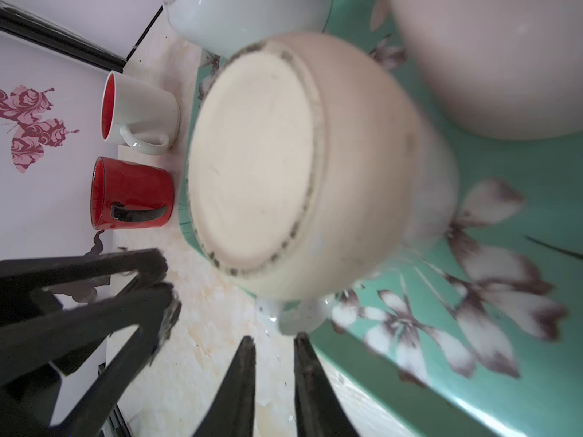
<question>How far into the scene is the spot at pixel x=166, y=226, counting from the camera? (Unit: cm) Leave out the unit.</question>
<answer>36</answer>
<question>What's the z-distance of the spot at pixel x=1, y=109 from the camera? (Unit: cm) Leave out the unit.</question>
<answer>46</answer>
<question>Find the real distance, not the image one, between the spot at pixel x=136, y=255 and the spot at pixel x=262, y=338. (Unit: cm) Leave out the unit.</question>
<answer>12</answer>
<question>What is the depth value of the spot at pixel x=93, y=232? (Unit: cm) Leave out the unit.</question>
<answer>59</answer>
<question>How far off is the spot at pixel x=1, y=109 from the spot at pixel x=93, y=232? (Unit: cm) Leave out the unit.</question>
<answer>29</answer>
